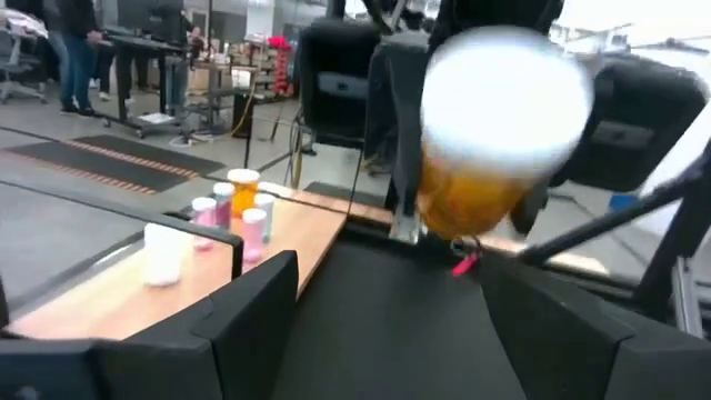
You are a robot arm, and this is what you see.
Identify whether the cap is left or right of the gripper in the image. right
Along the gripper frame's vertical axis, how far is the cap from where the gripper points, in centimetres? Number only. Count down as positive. -5.0
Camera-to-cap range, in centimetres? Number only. 9.7
